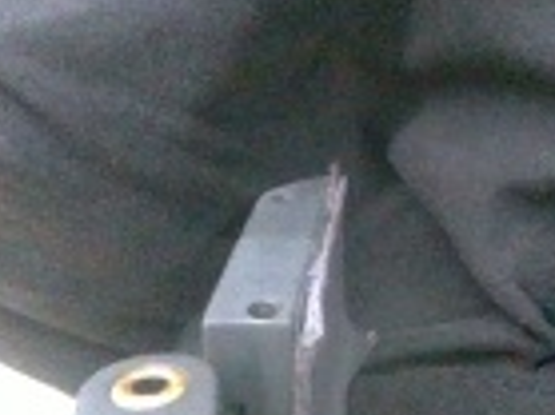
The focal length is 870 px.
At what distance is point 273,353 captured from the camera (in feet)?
0.25

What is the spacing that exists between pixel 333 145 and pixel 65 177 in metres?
0.04

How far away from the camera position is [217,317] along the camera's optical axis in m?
0.08

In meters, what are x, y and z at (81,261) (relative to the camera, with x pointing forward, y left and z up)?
(0.122, 0.026, -0.007)

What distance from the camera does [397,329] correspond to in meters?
0.11

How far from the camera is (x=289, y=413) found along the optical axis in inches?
2.99

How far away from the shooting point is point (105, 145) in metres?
0.11

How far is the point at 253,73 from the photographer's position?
0.11 meters

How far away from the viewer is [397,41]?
11.7cm

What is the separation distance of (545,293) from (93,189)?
0.06m

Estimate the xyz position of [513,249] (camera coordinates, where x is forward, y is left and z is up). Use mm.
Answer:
(112, -31, -6)

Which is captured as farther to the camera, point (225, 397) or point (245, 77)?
point (245, 77)

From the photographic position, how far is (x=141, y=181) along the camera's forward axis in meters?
0.12

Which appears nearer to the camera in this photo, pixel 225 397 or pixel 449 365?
pixel 225 397

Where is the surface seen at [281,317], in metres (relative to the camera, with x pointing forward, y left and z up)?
(0.075, -0.001, -0.009)

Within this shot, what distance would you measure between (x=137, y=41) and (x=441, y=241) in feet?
0.15

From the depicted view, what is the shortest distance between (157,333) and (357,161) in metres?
0.04

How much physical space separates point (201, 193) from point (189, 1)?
26 millimetres

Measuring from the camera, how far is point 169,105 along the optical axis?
11.3 cm
